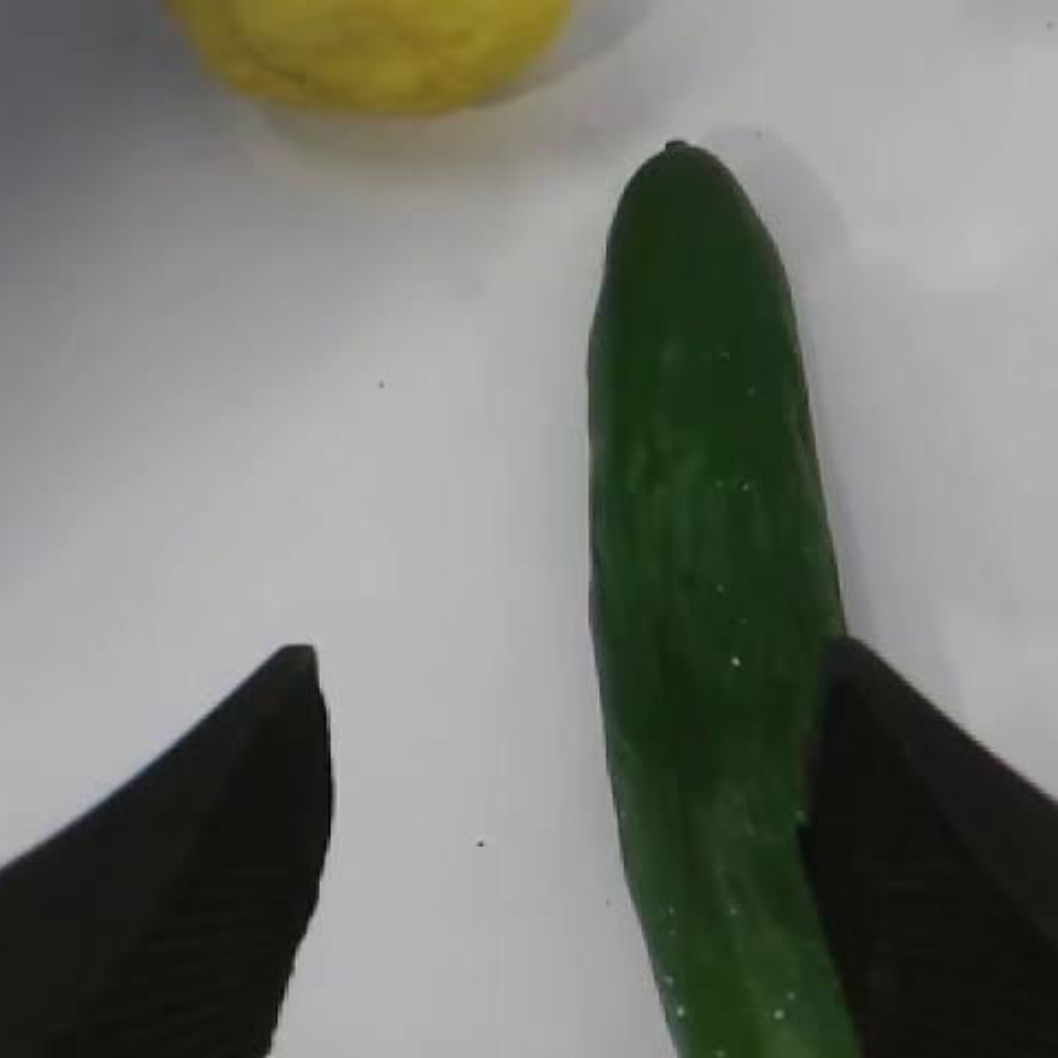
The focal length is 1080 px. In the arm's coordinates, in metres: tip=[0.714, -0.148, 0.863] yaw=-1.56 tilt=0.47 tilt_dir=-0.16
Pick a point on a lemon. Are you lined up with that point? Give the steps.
Lemon: at (382, 56)
Spot straight below the gripper: (519, 638)
Error right in the image ≈ -0.024 m
Error up in the image ≈ 0.097 m
Image right, in the arm's axes = (cos(yaw), sin(yaw)) = (cos(-1.56), sin(-1.56)) = (0.011, -1.000)
Image up, in the arm's axes = (-sin(yaw), cos(yaw)) = (1.000, 0.011)
Move = error right · image right + error up · image up = -0.024 · (0.011, -1.000) + 0.097 · (1.000, 0.011) = (0.097, 0.025) m
New position = tip + move = (0.714, -0.148) + (0.097, 0.025) = (0.811, -0.123) m
Distance to move = √(0.097² + 0.025²) = 0.100 m
Lined up (within 0.02 m)? 0.100 ≥ 0.02, so no
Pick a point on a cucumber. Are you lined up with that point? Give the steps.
Cucumber: at (715, 594)
Spot straight below the gripper: (519, 638)
Error right in the image ≈ 0.026 m
Error up in the image ≈ 0.011 m
Image right, in the arm's axes = (cos(yaw), sin(yaw)) = (cos(-1.56), sin(-1.56)) = (0.011, -1.000)
Image up, in the arm's axes = (-sin(yaw), cos(yaw)) = (1.000, 0.011)
Move = error right · image right + error up · image up = 0.026 · (0.011, -1.000) + 0.011 · (1.000, 0.011) = (0.011, -0.026) m
New position = tip + move = (0.714, -0.148) + (0.011, -0.026) = (0.725, -0.174) m
Distance to move = √(0.011² + (-0.026)²) = 0.028 m
Lined up (within 0.02 m)? 0.028 ≥ 0.02, so no
